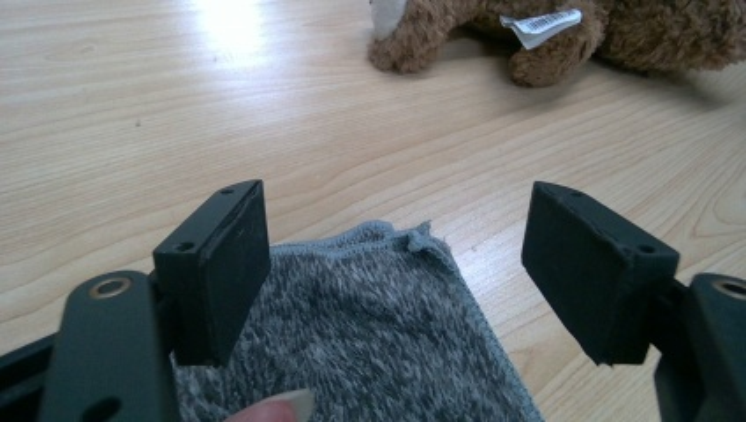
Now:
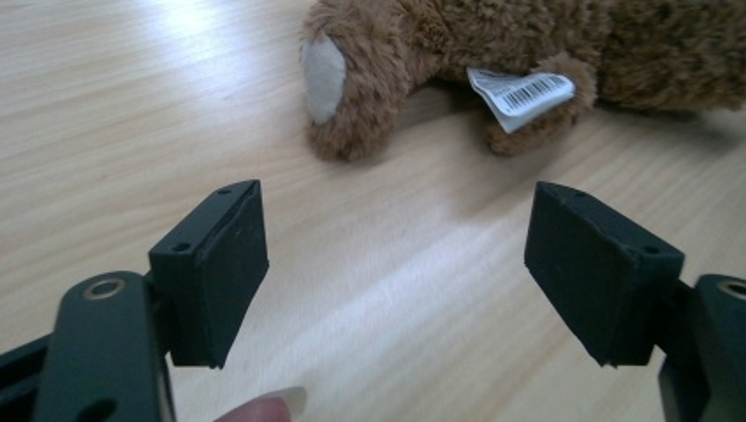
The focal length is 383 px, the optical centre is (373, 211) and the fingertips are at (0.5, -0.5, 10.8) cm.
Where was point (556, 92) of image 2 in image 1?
[568, 18]
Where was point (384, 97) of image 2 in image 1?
[434, 18]
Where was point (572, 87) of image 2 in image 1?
[581, 15]
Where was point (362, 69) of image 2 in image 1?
out of view
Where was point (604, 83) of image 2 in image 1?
[611, 41]
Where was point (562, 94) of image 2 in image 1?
[572, 19]
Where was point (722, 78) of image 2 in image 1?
[707, 37]
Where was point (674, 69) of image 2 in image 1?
[668, 27]
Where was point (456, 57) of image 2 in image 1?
[492, 3]
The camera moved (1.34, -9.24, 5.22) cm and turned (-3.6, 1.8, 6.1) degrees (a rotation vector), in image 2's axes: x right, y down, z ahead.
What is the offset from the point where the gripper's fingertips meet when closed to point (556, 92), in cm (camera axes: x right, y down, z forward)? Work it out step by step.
Same point in image 1: (568, 18)
Lens distortion: small
Without the rotation = (568, 18) rotated by (3.6, -1.8, -6.1) degrees = (537, -30)
Shift in y = -30 - 92 = -122 px
Pixels from centre = -30 - 211 = -241 px
Depth = (focal length * move down - pixels from centre * move ahead) / shift = (383 * (-9.24) - (-241) * 5.22) / (-122) = (-3538.92 - (-1258.02)) / (-122) = -2280.9 / (-122) = 18.7 cm
Right of the camera = (x - centre x) * depth / focal length = (556 - 373) * 18.7 / 383 = 8.9 cm
Down from the camera = (y - centre y) * depth / focal length = (92 - 211) * 18.7 / 383 = -5.8 cm
From the fingertips = (right, down, depth) - fingertips = (8.9, -5.8, 18.7) - (0.5, -0.5, 10.8) = (8.4, -5.3, 7.9) cm
Would closing now pinch that exact spot? no
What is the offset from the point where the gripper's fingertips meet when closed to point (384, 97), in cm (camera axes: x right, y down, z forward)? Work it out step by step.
Same point in image 1: (434, 18)
Lens distortion: small
Without the rotation = (434, 18) rotated by (3.6, -1.8, -6.1) degrees = (401, -17)
Shift in y = -17 - 97 = -114 px
Pixels from centre = -17 - 211 = -228 px
Depth = (focal length * move down - pixels from centre * move ahead) / shift = (383 * (-9.24) - (-228) * 5.22) / (-114) = (-3538.92 - (-1190.16)) / (-114) = -2348.76 / (-114) = 20.6 cm
Right of the camera = (x - centre x) * depth / focal length = (384 - 373) * 20.6 / 383 = 0.6 cm
Down from the camera = (y - centre y) * depth / focal length = (97 - 211) * 20.6 / 383 = -6.1 cm
From the fingertips = (right, down, depth) - fingertips = (0.6, -6.1, 20.6) - (0.5, -0.5, 10.8) = (0.1, -5.6, 9.8) cm
Would closing now pinch that exact spot? no
